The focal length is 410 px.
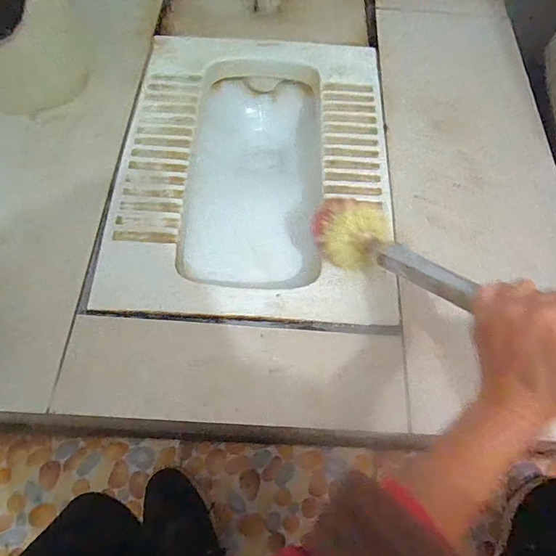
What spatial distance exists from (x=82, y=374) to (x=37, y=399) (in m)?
0.052

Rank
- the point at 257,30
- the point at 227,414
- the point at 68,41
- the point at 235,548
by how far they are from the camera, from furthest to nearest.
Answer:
the point at 257,30
the point at 68,41
the point at 235,548
the point at 227,414

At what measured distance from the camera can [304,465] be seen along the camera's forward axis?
0.633m

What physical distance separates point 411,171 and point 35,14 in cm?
60.5

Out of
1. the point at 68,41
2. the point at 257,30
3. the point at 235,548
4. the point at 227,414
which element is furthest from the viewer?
the point at 257,30

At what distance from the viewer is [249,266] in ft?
2.143

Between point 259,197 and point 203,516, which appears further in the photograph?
point 259,197

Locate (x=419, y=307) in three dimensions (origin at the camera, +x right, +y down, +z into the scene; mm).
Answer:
(184, 38, 538)

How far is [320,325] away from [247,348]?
3.81 inches

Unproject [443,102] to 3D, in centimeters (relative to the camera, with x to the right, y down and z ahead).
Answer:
(28.8, -30.5, 72.1)

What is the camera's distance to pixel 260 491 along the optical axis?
617 mm

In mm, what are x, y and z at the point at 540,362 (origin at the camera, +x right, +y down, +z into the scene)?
(189, 61, 298)

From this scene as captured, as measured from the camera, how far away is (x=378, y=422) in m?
0.482

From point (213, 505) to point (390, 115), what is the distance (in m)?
0.673

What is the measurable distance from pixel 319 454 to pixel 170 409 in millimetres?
271

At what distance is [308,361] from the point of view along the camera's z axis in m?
0.501

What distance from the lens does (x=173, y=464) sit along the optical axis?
0.616m

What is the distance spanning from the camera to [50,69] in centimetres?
64.1

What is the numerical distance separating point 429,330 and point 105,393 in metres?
0.404

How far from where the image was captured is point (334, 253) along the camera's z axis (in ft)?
1.741

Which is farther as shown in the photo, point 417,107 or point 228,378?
point 417,107

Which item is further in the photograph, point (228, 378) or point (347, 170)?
point (347, 170)

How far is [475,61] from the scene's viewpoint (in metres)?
0.759
